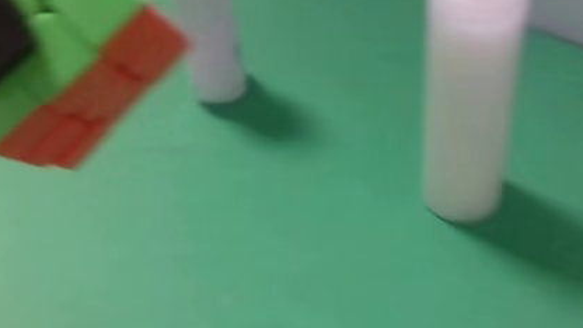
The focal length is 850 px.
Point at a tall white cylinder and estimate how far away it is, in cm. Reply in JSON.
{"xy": [477, 0], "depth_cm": 39.3}
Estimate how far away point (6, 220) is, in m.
0.511
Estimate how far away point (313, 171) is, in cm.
54.0
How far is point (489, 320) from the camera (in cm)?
46.6
